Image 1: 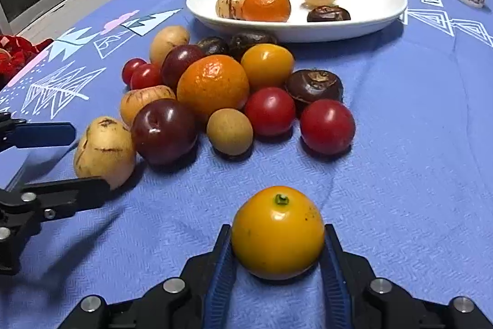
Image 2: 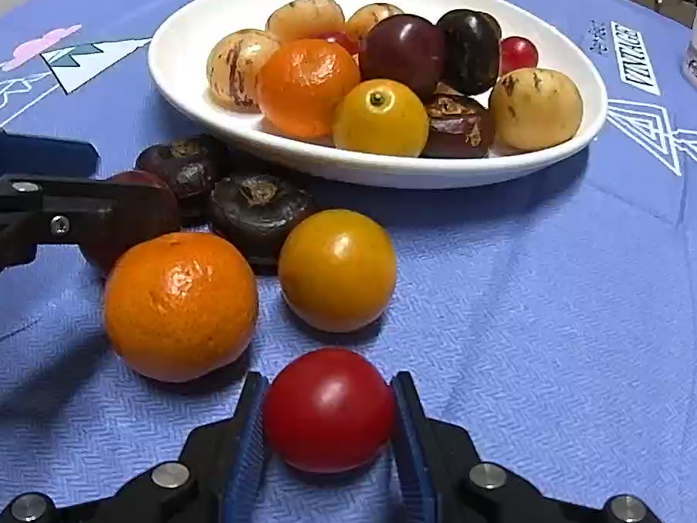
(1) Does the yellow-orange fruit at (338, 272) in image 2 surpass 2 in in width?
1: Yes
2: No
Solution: 2: No
